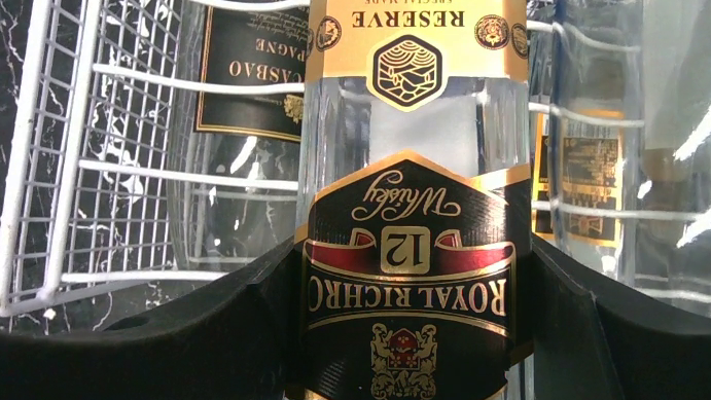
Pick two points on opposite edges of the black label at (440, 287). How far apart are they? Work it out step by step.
Actual span ≈ 5.2 cm
Edge pixels: (303, 286), (514, 289)
Span in pixels = √((514 - 303)² + (289 - 286)²) = 211 px
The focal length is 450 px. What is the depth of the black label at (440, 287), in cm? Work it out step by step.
Depth = focal length · actual span / span in pixels = 450 · 5.2 / 211 = 11.1 cm
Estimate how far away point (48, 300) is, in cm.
16.0
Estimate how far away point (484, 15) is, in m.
0.115
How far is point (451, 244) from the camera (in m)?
0.107
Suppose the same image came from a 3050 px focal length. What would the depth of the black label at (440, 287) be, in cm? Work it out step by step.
Depth = focal length · actual span / span in pixels = 3050 · 5.2 / 211 = 75.2 cm
